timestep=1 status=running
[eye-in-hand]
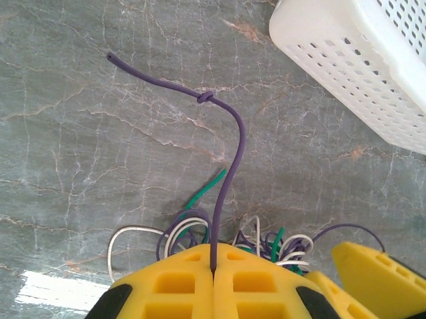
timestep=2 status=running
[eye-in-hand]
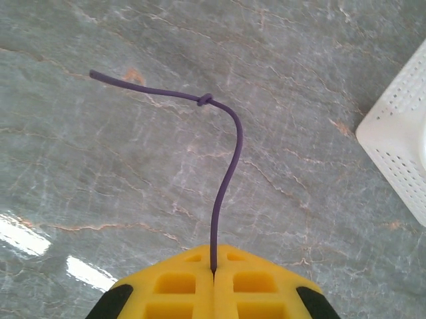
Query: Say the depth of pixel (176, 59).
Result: The camera is 23.4 centimeters from pixel (176, 59).
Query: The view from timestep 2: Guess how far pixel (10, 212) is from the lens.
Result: 20.4 centimeters, roughly.
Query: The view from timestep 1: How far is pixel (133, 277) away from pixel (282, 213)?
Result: The distance is about 18.5 centimeters.
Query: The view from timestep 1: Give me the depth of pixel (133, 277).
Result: Estimated at 6.9 centimeters.
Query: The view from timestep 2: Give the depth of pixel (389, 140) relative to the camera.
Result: Depth: 25.2 centimeters.
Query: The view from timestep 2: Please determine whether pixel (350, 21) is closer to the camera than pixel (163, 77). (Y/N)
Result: N
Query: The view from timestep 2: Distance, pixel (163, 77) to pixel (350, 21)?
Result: About 22.5 centimeters.
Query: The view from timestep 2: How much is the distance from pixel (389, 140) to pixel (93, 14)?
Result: Just about 28.8 centimeters.
